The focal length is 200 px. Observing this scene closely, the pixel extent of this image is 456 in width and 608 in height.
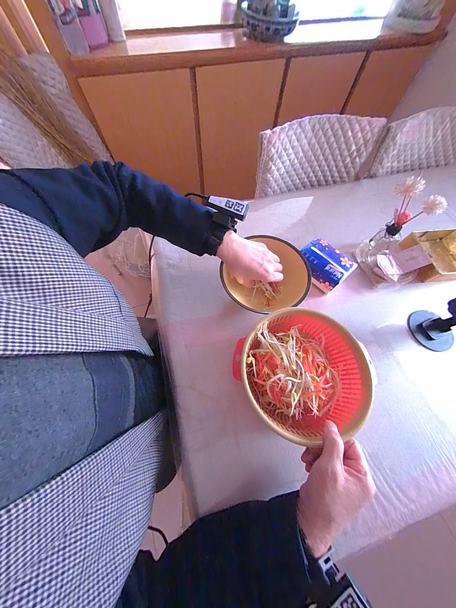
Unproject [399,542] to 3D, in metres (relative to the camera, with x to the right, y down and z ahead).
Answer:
(0.929, 1.288, 1.060)

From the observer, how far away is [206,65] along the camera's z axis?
83.9 centimetres

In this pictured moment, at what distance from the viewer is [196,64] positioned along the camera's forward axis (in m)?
0.82

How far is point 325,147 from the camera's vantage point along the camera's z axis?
0.64 metres

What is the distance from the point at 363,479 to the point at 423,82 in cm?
196.9

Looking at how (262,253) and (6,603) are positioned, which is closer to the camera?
(6,603)

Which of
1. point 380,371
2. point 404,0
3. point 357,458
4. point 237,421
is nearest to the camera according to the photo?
point 357,458

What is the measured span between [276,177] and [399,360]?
0.62 meters

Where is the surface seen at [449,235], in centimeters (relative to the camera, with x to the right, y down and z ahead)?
(60.4, -18.7, 53.5)

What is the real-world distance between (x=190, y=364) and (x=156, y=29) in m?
1.43

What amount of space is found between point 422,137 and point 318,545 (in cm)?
106.5

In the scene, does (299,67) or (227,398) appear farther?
(299,67)

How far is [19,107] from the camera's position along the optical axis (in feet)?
2.11

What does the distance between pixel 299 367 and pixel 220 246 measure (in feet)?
0.84

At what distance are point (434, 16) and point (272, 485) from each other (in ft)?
6.47

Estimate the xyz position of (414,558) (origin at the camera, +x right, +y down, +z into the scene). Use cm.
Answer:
(93.7, 127.3, 98.2)

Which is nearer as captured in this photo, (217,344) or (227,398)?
(227,398)

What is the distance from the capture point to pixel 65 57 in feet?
2.30

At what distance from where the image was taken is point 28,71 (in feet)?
2.10

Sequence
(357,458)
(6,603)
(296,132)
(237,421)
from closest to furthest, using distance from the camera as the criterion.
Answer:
(6,603)
(357,458)
(237,421)
(296,132)

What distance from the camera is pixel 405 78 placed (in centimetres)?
114.8

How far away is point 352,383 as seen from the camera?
13.69 inches

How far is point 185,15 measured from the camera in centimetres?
90.2
